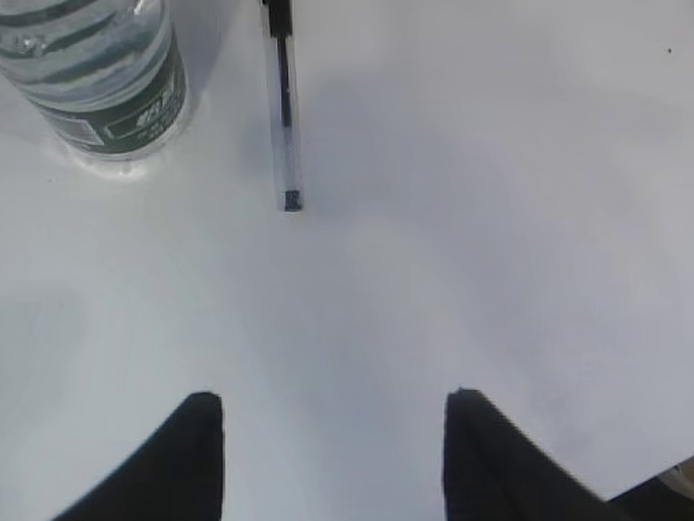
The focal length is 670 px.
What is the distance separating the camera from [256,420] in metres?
0.299

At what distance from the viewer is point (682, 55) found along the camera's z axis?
0.354m

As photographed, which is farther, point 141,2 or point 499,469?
point 141,2

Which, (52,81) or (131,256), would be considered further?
(131,256)

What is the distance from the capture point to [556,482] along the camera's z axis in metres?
0.087

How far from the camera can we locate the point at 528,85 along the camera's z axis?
33.8cm

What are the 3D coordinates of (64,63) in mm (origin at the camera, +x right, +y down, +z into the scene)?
(-81, -57, 192)

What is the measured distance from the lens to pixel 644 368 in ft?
1.090

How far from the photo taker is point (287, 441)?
30.1 cm

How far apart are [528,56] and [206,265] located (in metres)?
0.189

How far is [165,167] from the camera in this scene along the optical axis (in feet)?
1.001

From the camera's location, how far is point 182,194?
0.305 metres

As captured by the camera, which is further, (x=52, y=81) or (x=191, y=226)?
(x=191, y=226)

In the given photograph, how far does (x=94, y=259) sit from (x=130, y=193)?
0.033m

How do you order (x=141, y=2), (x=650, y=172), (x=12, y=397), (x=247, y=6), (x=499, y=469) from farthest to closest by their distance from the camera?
(x=650, y=172) → (x=247, y=6) → (x=12, y=397) → (x=141, y=2) → (x=499, y=469)

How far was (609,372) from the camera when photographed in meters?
0.329

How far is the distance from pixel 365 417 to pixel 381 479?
0.092 ft

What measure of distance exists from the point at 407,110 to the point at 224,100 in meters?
0.088

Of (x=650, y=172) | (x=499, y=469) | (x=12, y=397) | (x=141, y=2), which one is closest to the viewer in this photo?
(x=499, y=469)

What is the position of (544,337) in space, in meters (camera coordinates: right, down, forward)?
(0.094, 0.037, 0.326)

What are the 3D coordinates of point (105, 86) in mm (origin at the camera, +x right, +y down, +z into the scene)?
(-76, -55, 212)

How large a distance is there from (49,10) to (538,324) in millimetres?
247

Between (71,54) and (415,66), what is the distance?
0.183 metres
